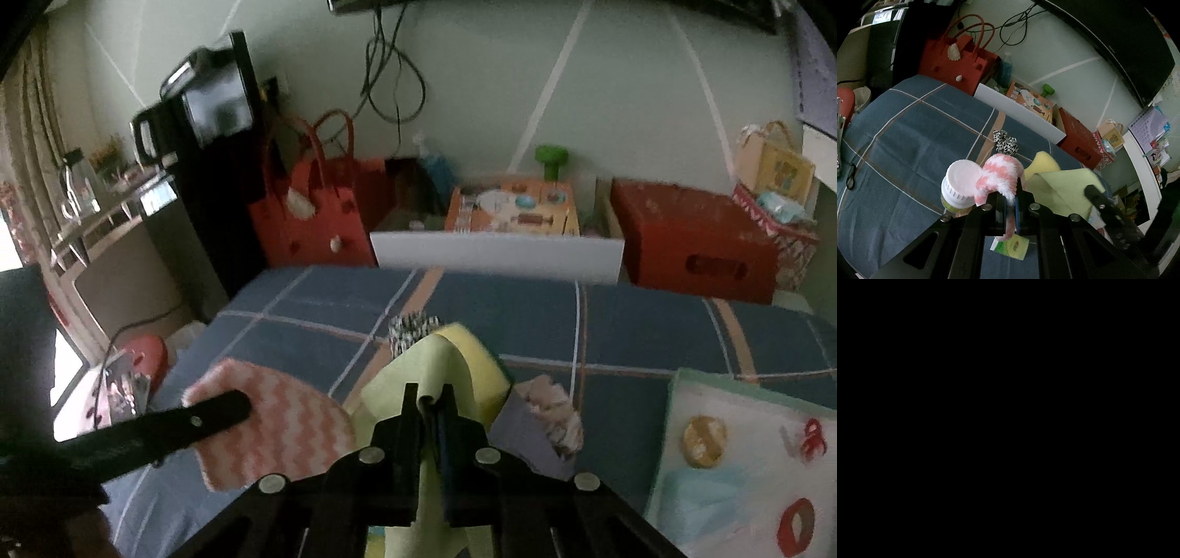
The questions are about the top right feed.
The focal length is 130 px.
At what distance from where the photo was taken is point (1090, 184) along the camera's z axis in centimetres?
15.2

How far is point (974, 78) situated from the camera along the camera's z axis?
1.373 ft

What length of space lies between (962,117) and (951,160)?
13.5 cm

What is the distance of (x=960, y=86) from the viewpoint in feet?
1.46

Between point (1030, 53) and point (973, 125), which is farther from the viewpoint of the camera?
point (1030, 53)

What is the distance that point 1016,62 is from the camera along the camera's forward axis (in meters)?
0.61

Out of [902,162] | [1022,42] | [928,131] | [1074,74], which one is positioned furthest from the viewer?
[1074,74]

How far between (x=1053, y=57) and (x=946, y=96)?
0.58 m

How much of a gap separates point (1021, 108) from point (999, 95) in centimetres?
9.5

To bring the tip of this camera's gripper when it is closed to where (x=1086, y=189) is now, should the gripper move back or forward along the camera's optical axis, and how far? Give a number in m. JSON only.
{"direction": "forward", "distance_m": 0.021}

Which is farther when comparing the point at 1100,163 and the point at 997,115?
the point at 1100,163

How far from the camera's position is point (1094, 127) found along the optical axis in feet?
2.62

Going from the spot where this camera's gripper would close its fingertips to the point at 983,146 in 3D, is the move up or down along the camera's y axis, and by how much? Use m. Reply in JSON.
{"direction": "up", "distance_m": 0.037}

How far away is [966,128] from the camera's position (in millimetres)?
318

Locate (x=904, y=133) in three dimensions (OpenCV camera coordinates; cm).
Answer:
(-21.9, -2.9, 21.6)

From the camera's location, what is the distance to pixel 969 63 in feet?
1.27

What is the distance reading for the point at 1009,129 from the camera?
40.3cm

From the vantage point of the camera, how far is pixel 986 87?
0.43 metres

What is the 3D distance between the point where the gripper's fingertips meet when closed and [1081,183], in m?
0.11

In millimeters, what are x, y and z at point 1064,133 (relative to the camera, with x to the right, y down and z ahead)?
(242, -58, 521)

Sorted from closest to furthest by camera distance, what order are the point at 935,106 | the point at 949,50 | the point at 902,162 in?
the point at 902,162 → the point at 935,106 → the point at 949,50

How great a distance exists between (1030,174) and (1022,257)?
0.17 m

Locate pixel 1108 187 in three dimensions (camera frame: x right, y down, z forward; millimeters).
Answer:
(577, 227, 568)

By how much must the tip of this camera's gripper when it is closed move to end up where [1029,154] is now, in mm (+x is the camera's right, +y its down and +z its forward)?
(65, -15, 254)

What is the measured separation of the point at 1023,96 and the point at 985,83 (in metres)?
0.18

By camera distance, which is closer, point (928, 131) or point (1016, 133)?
point (928, 131)

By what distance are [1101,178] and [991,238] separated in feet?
2.19
